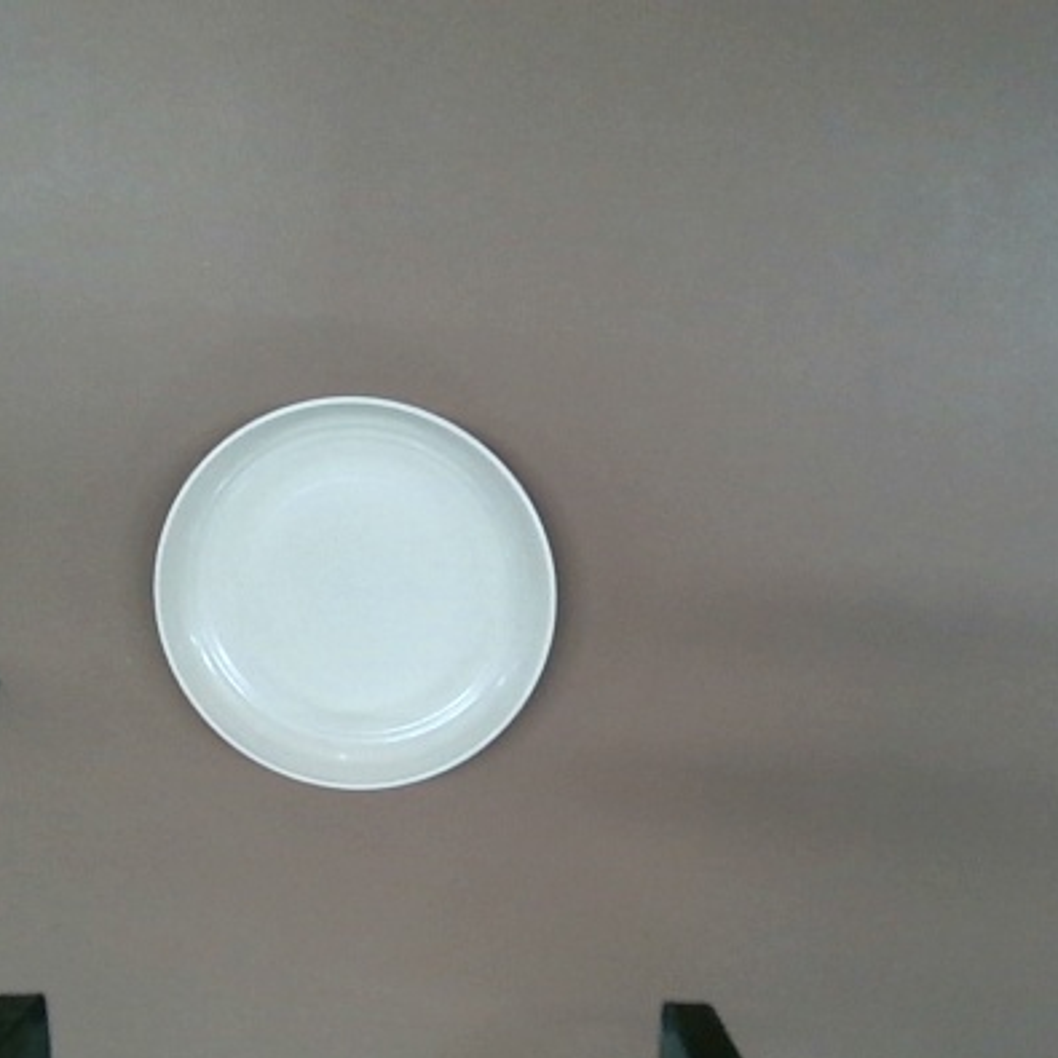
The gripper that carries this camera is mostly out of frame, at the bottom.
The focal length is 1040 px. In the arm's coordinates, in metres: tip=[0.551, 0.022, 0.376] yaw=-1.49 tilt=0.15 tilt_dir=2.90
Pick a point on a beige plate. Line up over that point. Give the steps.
Beige plate: at (354, 590)
Going straight down, the gripper lands at: (438, 575)
Offset right in the picture ≈ -0.044 m
Offset up in the picture ≈ -0.007 m
Picture right, in the arm's axes = (cos(yaw), sin(yaw)) = (cos(-1.49), sin(-1.49)) = (0.081, -0.997)
Picture up, in the arm's axes = (-sin(yaw), cos(yaw)) = (0.997, 0.081)
Move = offset right × picture right + offset up × picture up = -0.044 × (0.081, -0.997) + (-0.007) × (0.997, 0.081) = (-0.011, 0.043) m
Goal = tip + move = (0.551, 0.022) + (-0.011, 0.043) = (0.540, 0.065) m
Distance to move = √((-0.011)² + 0.043²) = 0.044 m
Lined up already (within 0.02 m)? 0.044 ≥ 0.02, so no
